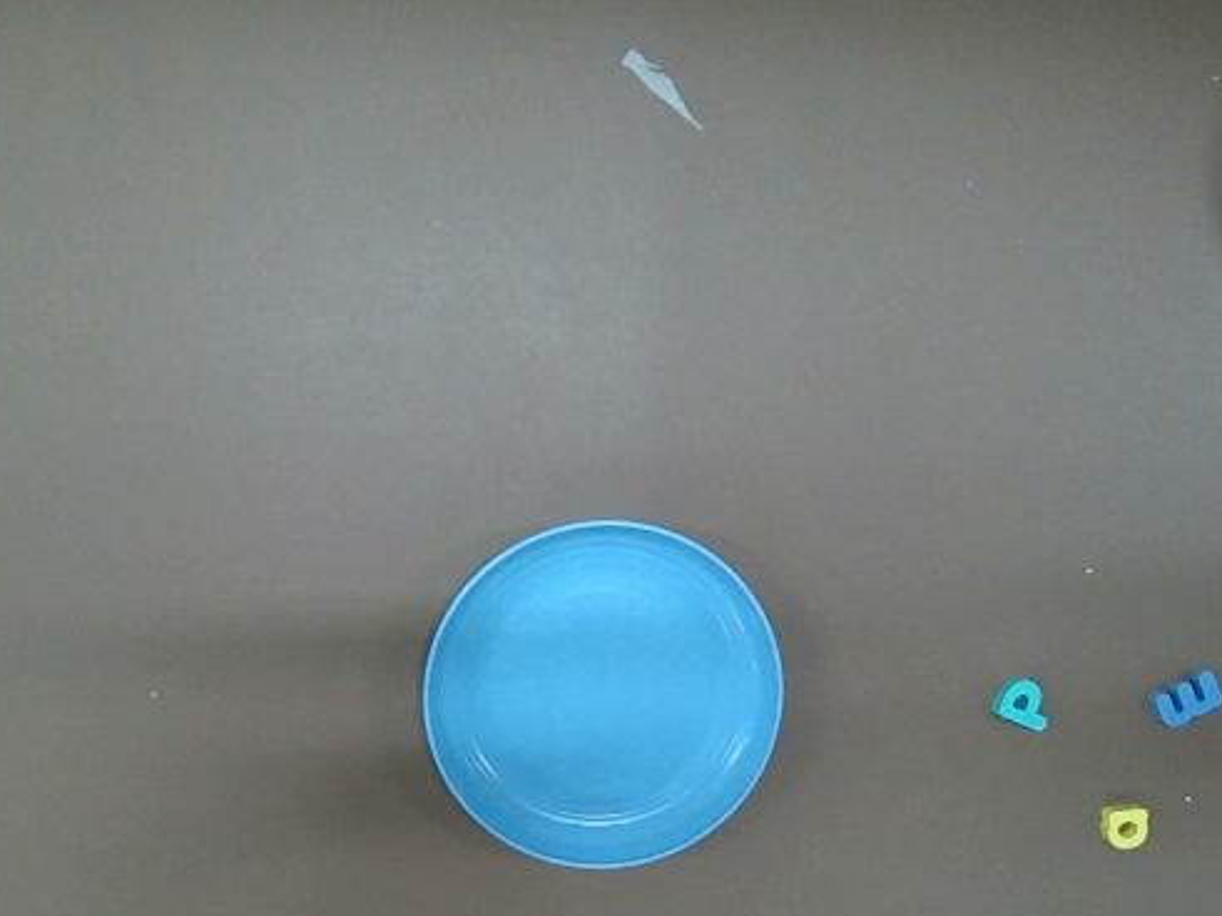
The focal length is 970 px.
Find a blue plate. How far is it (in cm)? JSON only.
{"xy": [603, 675], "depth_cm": 54.3}
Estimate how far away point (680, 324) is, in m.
0.520
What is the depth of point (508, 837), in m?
0.541
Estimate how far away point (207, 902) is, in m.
0.566
